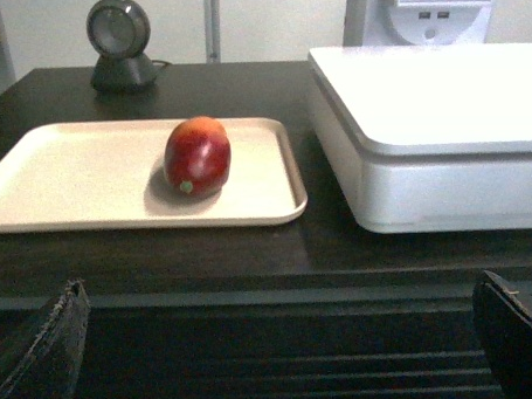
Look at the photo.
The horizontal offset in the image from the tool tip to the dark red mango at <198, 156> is 3.9 centimetres left.
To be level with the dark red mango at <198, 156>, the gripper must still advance 29.4 centimetres.
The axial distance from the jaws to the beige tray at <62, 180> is 34.2 centimetres.
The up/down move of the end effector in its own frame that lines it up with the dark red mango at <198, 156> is 10.8 centimetres down.
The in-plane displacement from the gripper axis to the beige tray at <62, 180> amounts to 18.0 centimetres left and 15.8 centimetres down.
